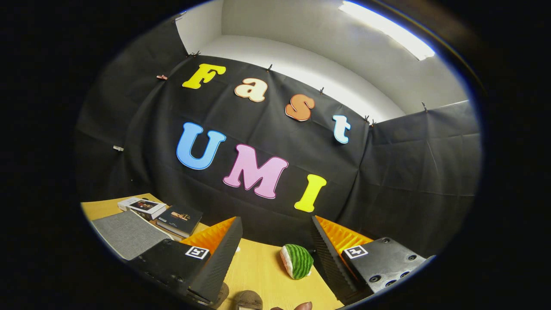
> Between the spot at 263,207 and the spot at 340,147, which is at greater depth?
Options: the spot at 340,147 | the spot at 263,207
the spot at 340,147
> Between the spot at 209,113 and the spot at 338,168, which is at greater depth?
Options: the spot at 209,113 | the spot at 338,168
the spot at 338,168
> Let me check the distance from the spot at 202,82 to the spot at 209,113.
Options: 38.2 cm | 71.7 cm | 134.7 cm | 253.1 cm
38.2 cm
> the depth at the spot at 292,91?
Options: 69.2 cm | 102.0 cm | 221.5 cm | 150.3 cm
102.0 cm
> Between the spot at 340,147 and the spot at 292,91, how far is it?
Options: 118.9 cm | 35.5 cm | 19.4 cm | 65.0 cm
65.0 cm
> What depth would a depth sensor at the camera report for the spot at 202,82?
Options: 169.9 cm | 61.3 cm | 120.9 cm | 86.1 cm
86.1 cm
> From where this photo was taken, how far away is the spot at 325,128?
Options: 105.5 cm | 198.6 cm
105.5 cm
